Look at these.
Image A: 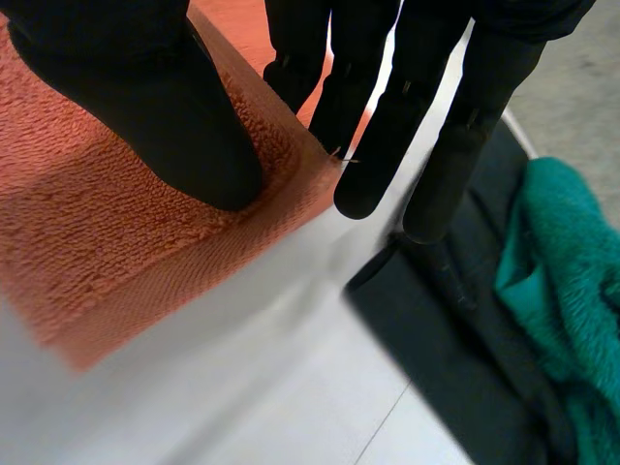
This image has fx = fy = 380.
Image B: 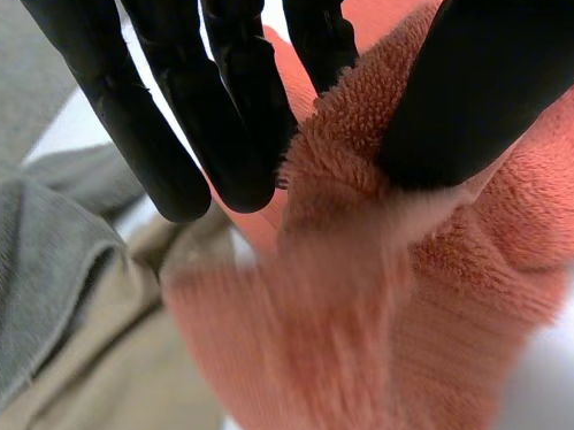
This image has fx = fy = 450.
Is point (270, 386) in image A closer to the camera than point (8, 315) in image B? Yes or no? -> yes
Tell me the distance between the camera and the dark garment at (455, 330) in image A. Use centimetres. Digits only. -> 23.8
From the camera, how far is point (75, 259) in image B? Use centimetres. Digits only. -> 30.0
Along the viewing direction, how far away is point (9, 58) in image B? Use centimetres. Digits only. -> 53.8
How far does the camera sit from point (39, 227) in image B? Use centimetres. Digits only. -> 31.5
